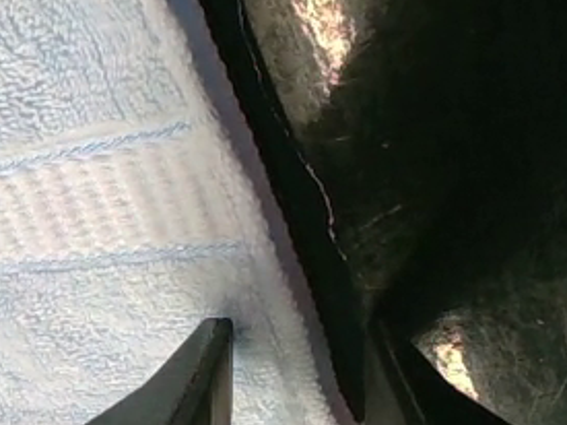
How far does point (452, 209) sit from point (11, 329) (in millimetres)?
99

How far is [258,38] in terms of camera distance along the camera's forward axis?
4.88 inches

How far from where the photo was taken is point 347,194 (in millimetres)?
135

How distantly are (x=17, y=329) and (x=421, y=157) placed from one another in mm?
97

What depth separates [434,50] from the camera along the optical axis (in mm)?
115

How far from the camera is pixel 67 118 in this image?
5.39 inches

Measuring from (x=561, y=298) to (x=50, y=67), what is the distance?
9.1 cm

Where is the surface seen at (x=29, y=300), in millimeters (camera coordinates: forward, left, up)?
(166, 52, -18)

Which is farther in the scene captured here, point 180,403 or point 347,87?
point 347,87

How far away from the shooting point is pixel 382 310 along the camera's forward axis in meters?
0.146

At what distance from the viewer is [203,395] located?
0.108 m

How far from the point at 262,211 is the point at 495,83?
43mm

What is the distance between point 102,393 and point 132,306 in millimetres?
30

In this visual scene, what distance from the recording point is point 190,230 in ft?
0.464

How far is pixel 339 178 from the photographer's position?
13.3 centimetres

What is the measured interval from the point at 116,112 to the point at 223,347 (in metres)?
0.042

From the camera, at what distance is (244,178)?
5.20 inches

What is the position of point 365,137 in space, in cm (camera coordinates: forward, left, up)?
(12.7, -1.3, 1.2)

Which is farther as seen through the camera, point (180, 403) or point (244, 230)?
point (244, 230)

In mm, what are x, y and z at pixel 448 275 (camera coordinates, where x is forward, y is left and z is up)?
(136, -28, -11)
